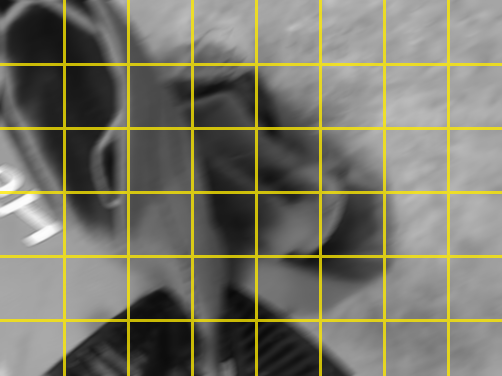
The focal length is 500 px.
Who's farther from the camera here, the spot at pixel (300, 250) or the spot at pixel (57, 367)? spot at pixel (300, 250)
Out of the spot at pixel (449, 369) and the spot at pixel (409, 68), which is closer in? spot at pixel (409, 68)
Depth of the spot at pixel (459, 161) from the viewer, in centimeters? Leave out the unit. 20.8
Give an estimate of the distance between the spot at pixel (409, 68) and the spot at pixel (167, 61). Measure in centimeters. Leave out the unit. 9.2
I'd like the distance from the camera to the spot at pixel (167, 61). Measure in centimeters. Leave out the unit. 18.6
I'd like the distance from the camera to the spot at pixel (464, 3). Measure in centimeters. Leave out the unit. 19.3
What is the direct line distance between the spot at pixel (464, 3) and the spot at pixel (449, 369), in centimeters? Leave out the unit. 15.5
